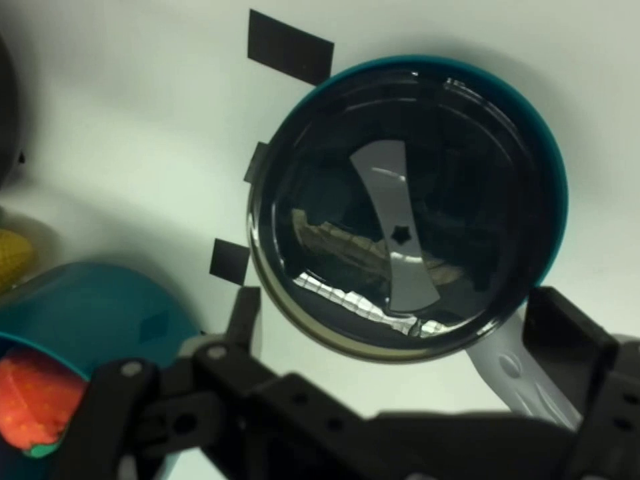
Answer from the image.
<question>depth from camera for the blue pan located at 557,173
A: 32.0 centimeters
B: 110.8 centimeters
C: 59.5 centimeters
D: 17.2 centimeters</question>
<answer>D</answer>
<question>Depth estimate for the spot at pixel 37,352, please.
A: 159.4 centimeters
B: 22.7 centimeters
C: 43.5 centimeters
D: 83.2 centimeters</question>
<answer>B</answer>
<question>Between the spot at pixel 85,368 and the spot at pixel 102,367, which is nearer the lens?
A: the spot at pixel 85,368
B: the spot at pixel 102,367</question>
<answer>B</answer>
